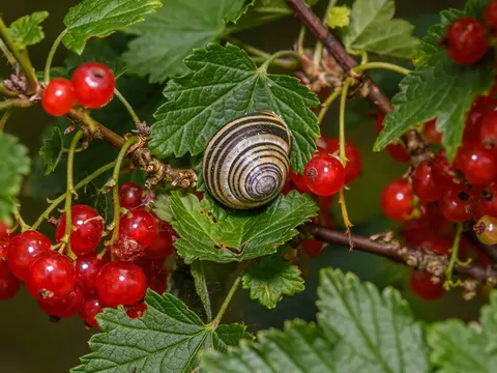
Q: Compute the depth of the small leaf at (228, 102) in camera coordinates. Use cm. Just the number.
A: 21.5
Q: I want to know how far the cluster of red currants at (80, 89) is from the camera. Use cm. Just the number.
A: 18.5
Q: What distance is the striped snail shell at (247, 161) from the camera at, in cm? Just the number.
A: 20.8
Q: Longest side of the cluster of red currants at (80, 89) — how long, in cm? Just the number.
A: 1.5
